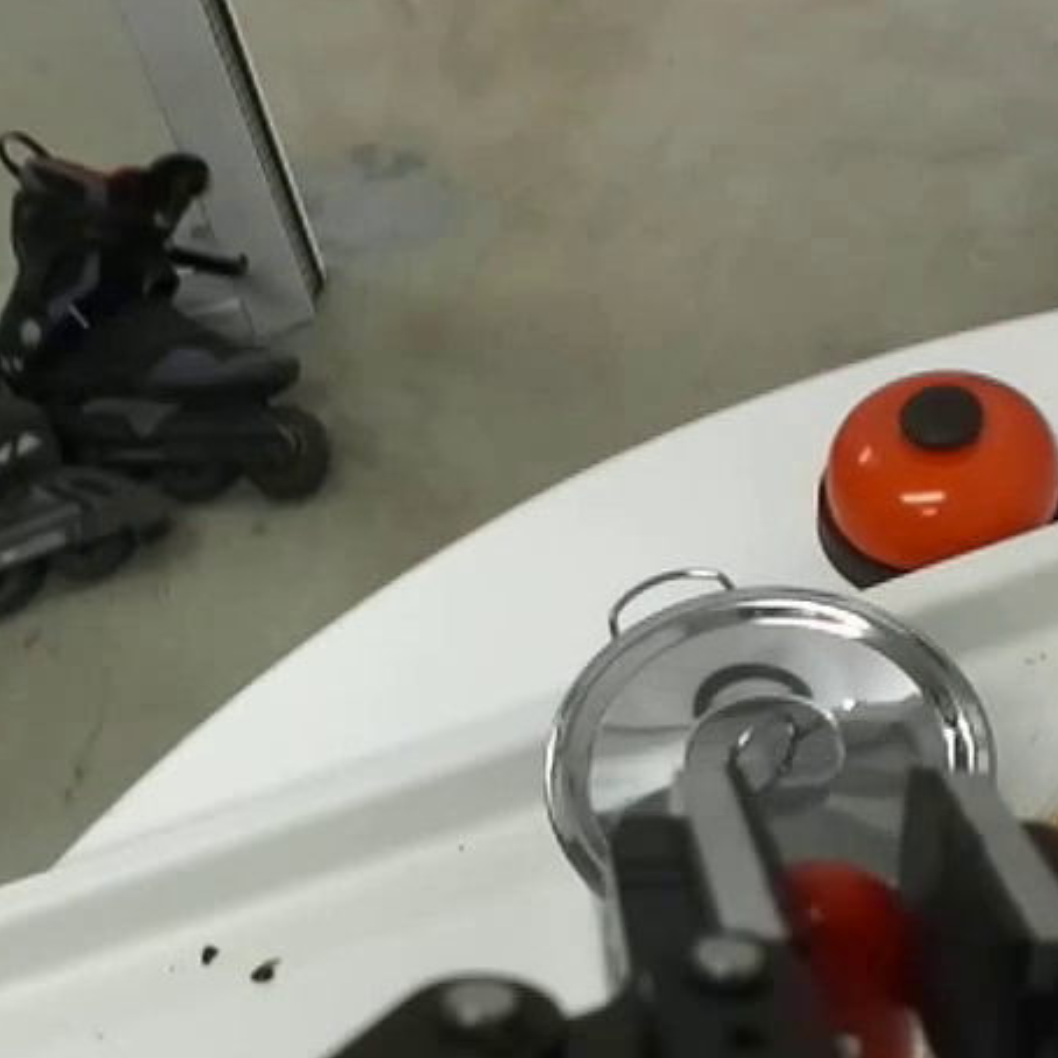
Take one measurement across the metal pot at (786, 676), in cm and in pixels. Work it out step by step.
Real span ≈ 9.6 cm
Edges: (550, 734), (985, 713)
Span in the image = sqrt((985 - 550)^2 + (734 - 713)^2) = 436 px
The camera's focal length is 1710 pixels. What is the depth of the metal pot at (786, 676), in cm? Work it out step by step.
Depth = focal length * real span / span in the image = 1710 * 9.6 / 436 = 37.7 cm
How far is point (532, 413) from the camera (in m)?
1.541
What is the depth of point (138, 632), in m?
1.488
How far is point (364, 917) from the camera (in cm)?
46.1
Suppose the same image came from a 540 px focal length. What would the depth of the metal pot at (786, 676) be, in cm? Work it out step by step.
Depth = focal length * real span / span in the image = 540 * 9.6 / 436 = 11.9 cm
